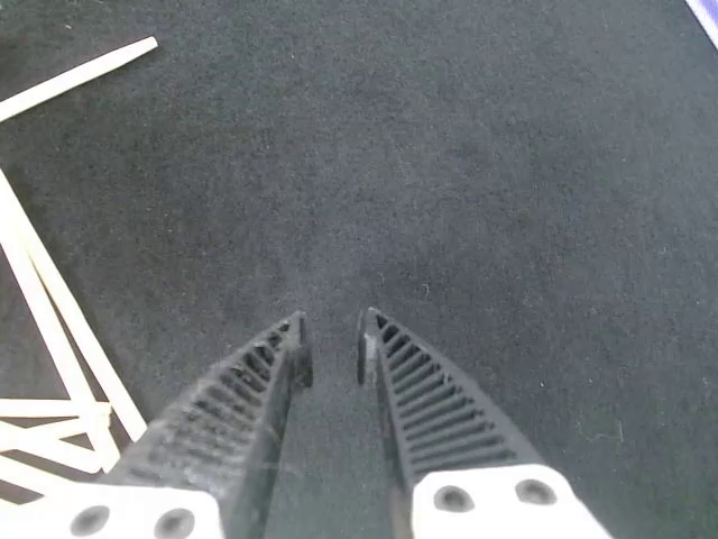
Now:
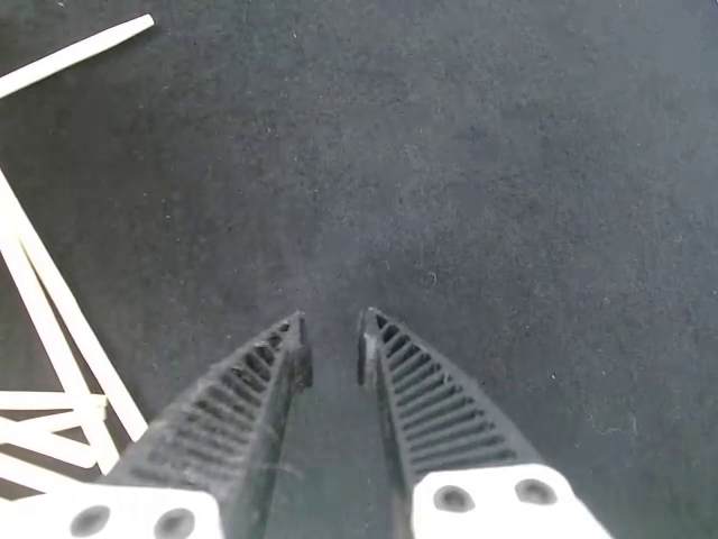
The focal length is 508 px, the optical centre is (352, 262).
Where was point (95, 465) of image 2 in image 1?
[100, 470]
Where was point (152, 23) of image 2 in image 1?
[155, 44]
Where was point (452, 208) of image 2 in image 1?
[444, 222]
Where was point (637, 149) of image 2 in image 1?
[622, 165]
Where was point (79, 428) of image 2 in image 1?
[84, 434]
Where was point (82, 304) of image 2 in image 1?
[88, 316]
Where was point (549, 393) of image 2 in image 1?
[538, 400]
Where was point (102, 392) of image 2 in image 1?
[107, 400]
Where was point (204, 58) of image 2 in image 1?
[206, 79]
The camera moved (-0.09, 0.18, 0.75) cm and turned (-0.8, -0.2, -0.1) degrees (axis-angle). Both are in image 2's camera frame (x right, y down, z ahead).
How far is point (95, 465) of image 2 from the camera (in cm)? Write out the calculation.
Same point in image 1: (100, 470)
Lens distortion: small
Corrected for the turn = (100, 470) rotated by (0.8, 0.2, 0.1) degrees = (103, 461)
Parallax in x = 103 - 95 = 8 px, too small to triangulate
Estimated depth: about 16.1 cm
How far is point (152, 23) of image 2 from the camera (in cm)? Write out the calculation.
Same point in image 1: (155, 44)
Lens distortion: small
Corrected for the turn = (155, 44) rotated by (0.8, 0.2, 0.1) degrees = (156, 36)
Parallax in y = 36 - 23 = 13 px
Pixels from centre = 36 - 262 = -226 px
Depth = (focal length * move down - pixels from centre * move ahead) / parallax = (508 * 0.18 - (-226) * 0.75) / 13 = (91.44 - (-169.5)) / 13 = 260.94 / 13 = 20.1 cm
